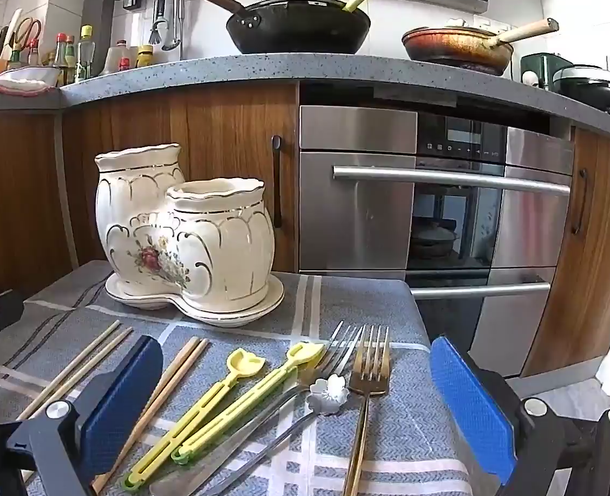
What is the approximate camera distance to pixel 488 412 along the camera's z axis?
0.07 m

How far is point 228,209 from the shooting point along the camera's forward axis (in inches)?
9.33

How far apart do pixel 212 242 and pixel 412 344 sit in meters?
0.18

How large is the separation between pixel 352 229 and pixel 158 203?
379 millimetres

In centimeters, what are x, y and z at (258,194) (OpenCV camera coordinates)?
(-3.6, -4.1, 25.5)

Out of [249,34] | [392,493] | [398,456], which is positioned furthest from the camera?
[249,34]

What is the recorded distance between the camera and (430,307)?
630 millimetres

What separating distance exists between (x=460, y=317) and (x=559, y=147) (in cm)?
42.4

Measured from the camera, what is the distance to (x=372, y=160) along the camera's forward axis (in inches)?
21.11

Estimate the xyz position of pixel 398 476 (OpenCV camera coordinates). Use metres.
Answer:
(0.049, 0.118, 0.138)

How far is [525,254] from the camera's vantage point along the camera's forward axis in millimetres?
595

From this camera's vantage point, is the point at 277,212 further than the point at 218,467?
Yes

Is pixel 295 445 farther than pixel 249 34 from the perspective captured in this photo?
No

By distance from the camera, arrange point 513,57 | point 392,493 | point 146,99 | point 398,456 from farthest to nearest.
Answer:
point 513,57
point 146,99
point 398,456
point 392,493

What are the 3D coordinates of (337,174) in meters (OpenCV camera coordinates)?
(0.050, -0.112, 0.500)

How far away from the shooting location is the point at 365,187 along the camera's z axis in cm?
55.0

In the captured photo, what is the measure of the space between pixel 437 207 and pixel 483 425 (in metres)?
0.55

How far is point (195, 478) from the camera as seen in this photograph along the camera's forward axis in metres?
0.13

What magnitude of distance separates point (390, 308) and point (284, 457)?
189mm

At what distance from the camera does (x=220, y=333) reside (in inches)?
10.67

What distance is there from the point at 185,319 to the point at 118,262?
0.08 m

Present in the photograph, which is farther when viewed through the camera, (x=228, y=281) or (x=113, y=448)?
(x=228, y=281)

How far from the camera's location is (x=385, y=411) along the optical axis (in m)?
0.19
